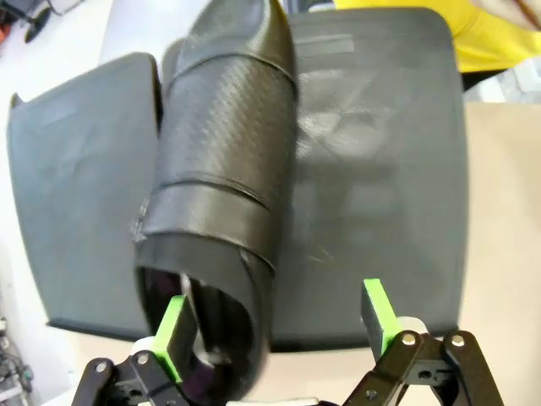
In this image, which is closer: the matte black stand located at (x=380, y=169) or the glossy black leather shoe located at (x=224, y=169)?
the glossy black leather shoe
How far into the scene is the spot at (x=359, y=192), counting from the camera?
7.9 inches
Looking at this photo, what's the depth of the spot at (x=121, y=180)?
9.0 inches
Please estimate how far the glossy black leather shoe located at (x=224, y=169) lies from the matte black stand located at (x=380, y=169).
4.4 inches
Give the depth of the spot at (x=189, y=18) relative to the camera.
53.1 inches
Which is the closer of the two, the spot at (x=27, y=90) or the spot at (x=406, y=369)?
the spot at (x=406, y=369)
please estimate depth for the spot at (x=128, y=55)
8.0 inches
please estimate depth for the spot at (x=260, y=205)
5.4 inches
